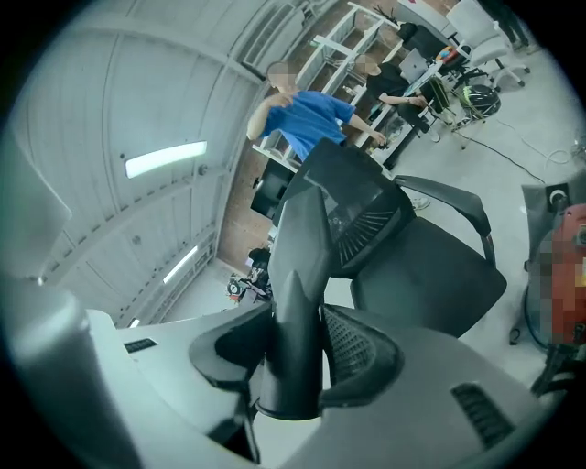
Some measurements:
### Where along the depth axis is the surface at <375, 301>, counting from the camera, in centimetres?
50.2 centimetres

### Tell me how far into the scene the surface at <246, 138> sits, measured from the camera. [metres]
2.673 metres

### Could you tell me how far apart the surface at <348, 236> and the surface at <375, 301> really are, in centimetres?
30.7 centimetres

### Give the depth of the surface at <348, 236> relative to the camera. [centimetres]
61.4 centimetres

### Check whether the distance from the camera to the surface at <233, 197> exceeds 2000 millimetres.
Yep

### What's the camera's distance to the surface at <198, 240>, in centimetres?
376.4 centimetres

